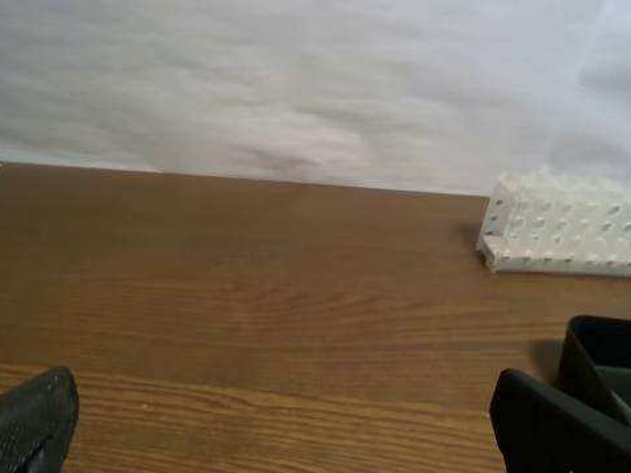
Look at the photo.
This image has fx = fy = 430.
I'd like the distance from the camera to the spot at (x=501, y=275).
461 mm
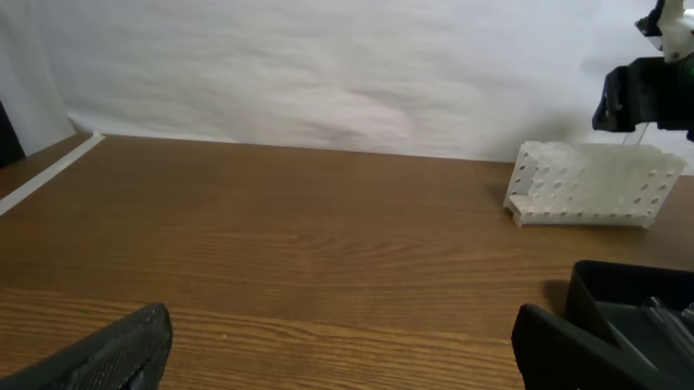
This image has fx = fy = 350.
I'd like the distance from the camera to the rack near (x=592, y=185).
422 mm
